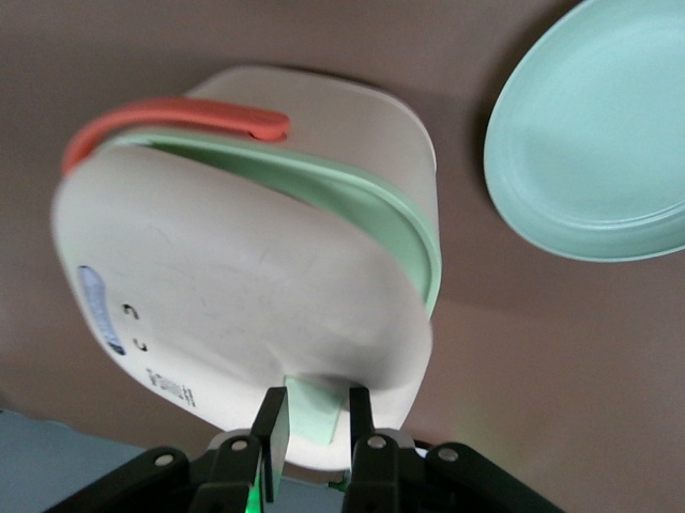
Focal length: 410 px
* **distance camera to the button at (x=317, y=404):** 16 cm.
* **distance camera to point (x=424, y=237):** 18 cm.
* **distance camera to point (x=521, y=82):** 26 cm.
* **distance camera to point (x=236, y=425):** 20 cm.
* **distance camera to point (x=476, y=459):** 10 cm.
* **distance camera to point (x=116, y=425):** 73 cm.
